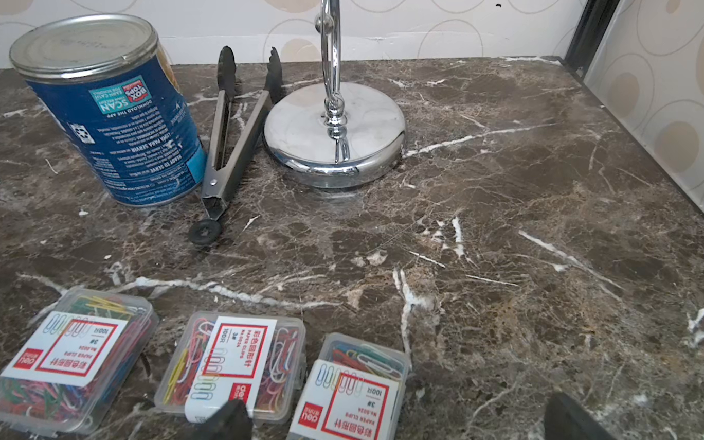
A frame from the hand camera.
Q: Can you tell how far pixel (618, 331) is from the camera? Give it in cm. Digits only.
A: 22.0
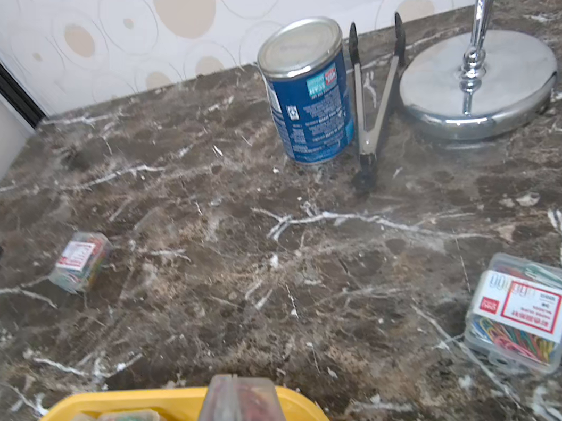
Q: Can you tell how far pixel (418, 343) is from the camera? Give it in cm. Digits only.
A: 27.8
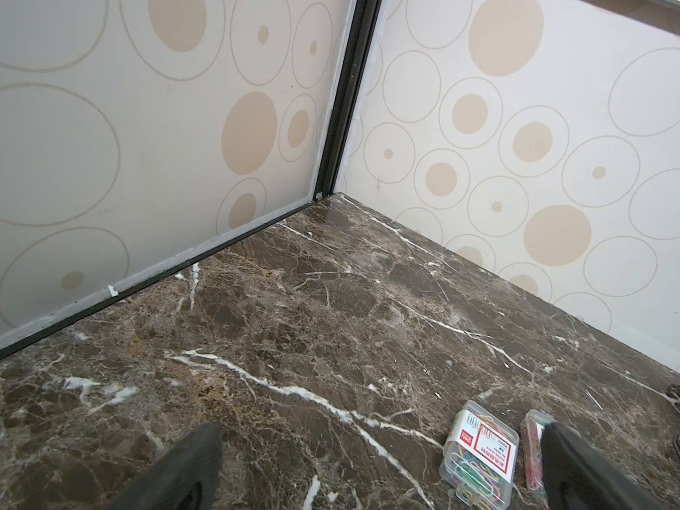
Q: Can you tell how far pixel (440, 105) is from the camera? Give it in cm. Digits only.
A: 54.4
